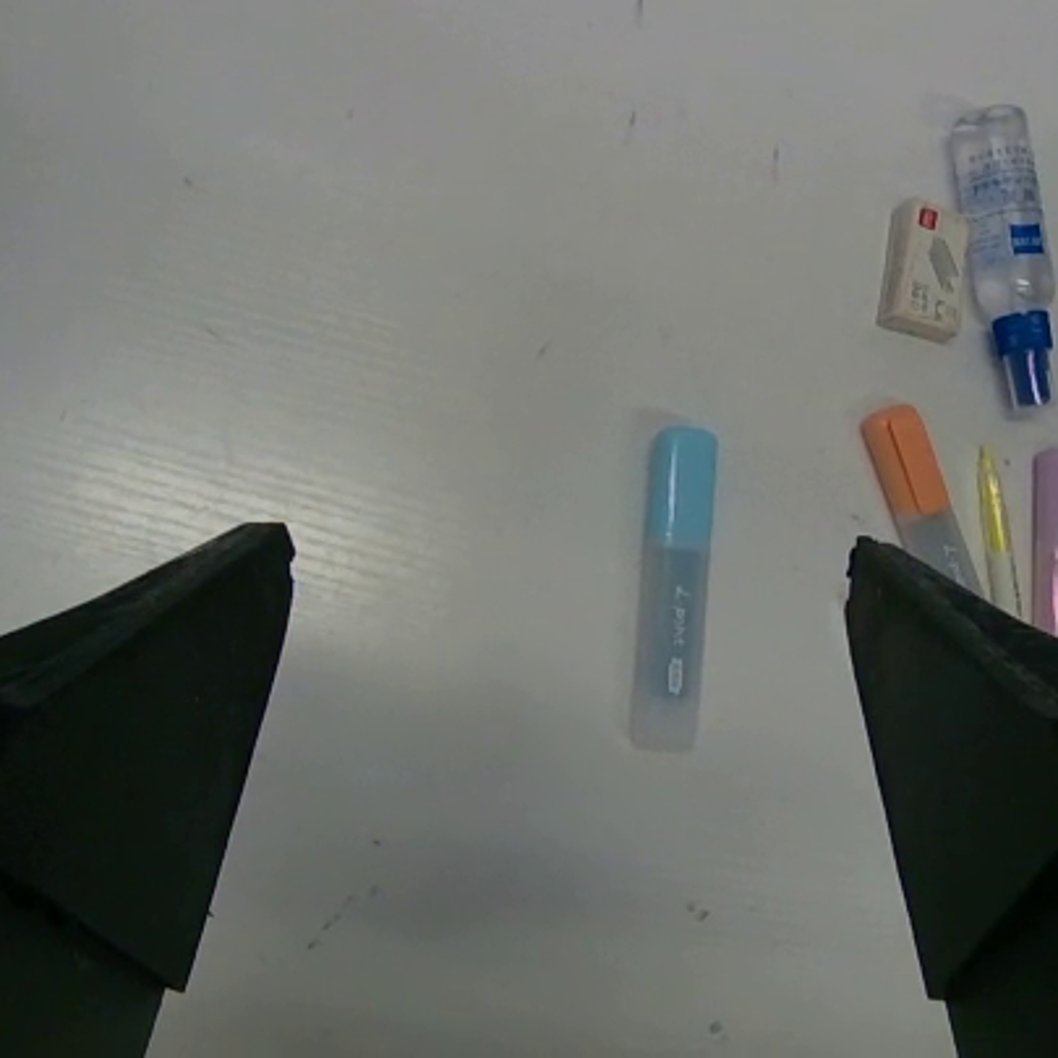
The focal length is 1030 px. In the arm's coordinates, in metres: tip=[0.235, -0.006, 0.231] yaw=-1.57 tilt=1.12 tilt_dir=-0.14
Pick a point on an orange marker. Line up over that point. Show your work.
Orange marker: pixel (897, 437)
Where the gripper would land: (409, 618)
Gap right in the picture ~ 0.184 m
Gap up in the picture ~ 0.074 m
Picture right, in the arm's axes = (cos(yaw), sin(yaw)) = (cos(-1.57), sin(-1.57)) = (0.001, -1.000)
Picture up, in the arm's axes = (-sin(yaw), cos(yaw)) = (1.000, 0.001)
Move = gap right * picture right + gap up * picture up = 0.184 * (0.001, -1.000) + 0.074 * (1.000, 0.001) = (0.074, -0.184) m
New position = tip + move = (0.235, -0.006) + (0.074, -0.184) = (0.309, -0.190) m
Length of the move = sqrt(0.074**2 + (-0.184)**2) = 0.198 m
Already lined up (within 0.02 m)? 0.198 >= 0.02, so no
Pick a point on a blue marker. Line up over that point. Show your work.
Blue marker: pixel (688, 450)
Where the gripper would land: (409, 618)
Gap right in the picture ~ 0.096 m
Gap up in the picture ~ 0.063 m
Picture right, in the arm's axes = (cos(yaw), sin(yaw)) = (cos(-1.57), sin(-1.57)) = (0.001, -1.000)
Picture up, in the arm's axes = (-sin(yaw), cos(yaw)) = (1.000, 0.001)
Move = gap right * picture right + gap up * picture up = 0.096 * (0.001, -1.000) + 0.063 * (1.000, 0.001) = (0.063, -0.096) m
New position = tip + move = (0.235, -0.006) + (0.063, -0.096) = (0.298, -0.102) m
Length of the move = sqrt(0.063**2 + (-0.096)**2) = 0.115 m
Already lined up (within 0.02 m)? 0.115 >= 0.02, so no
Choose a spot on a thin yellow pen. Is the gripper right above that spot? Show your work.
Thin yellow pen: pixel (996, 515)
Where the gripper would land: (409, 618)
Gap right in the picture ~ 0.237 m
Gap up in the picture ~ 0.047 m
Picture right, in the arm's axes = (cos(yaw), sin(yaw)) = (cos(-1.57), sin(-1.57)) = (0.001, -1.000)
Picture up, in the arm's axes = (-sin(yaw), cos(yaw)) = (1.000, 0.001)
Move = gap right * picture right + gap up * picture up = 0.237 * (0.001, -1.000) + 0.047 * (1.000, 0.001) = (0.047, -0.237) m
New position = tip + move = (0.235, -0.006) + (0.047, -0.237) = (0.282, -0.243) m
Length of the move = sqrt(0.047**2 + (-0.237)**2) = 0.242 m
Lined up (within 0.02 m)? 0.242 >= 0.02, so no
